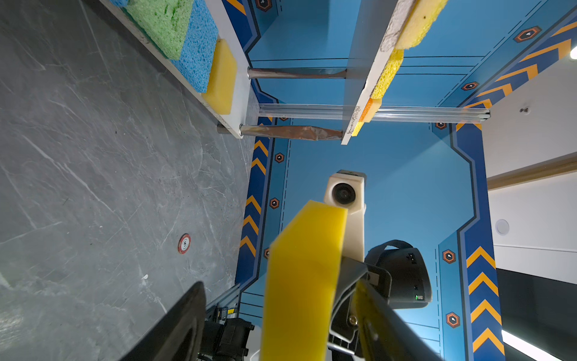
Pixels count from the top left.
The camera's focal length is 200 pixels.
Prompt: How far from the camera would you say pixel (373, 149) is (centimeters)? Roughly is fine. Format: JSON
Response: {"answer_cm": 87}

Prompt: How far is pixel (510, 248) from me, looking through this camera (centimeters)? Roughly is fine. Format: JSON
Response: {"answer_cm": 178}

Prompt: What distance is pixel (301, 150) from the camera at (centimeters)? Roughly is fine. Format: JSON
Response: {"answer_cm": 92}

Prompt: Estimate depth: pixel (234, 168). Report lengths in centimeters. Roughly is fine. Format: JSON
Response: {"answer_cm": 69}

